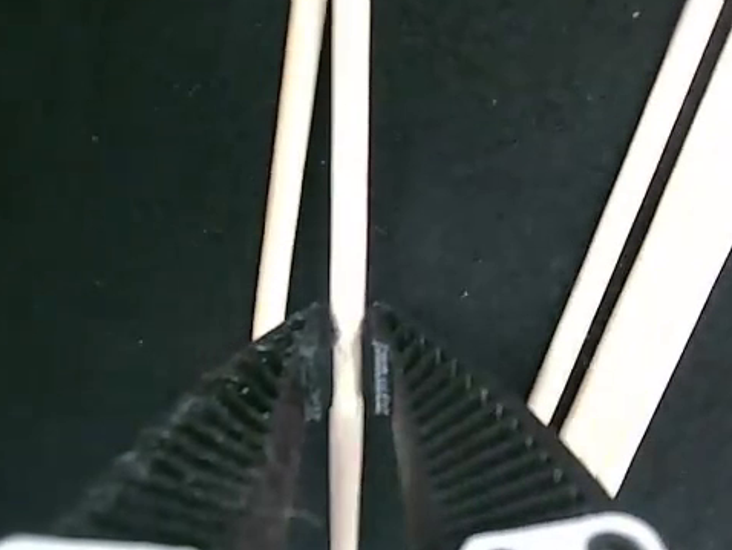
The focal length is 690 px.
| depth reading for the point at [432, 2] | 12 cm |
| nearer to lens (the point at [470, 414] / the point at [472, 103]) | The point at [470, 414] |
| the point at [356, 431] ↔ the point at [435, 218] distance | 4 cm |
| distance from camera to the point at [596, 29] | 12 cm |
| the point at [356, 431] depth from viewpoint | 14 cm |
